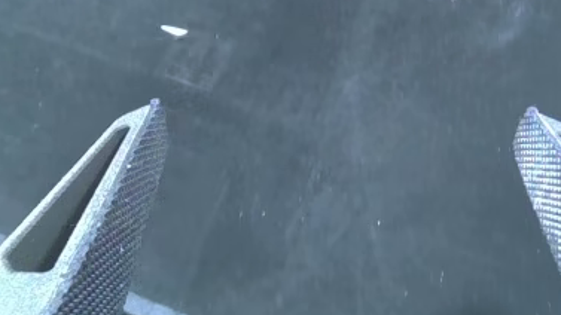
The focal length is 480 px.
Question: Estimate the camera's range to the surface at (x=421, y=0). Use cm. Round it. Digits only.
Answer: 34

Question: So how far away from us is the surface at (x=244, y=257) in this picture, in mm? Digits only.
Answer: 323

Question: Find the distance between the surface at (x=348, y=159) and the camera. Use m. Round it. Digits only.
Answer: 0.33

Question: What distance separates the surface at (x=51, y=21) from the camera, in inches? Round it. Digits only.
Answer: 16

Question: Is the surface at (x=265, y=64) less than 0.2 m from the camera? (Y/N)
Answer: N

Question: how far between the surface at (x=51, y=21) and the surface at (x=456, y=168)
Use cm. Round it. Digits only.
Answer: 34

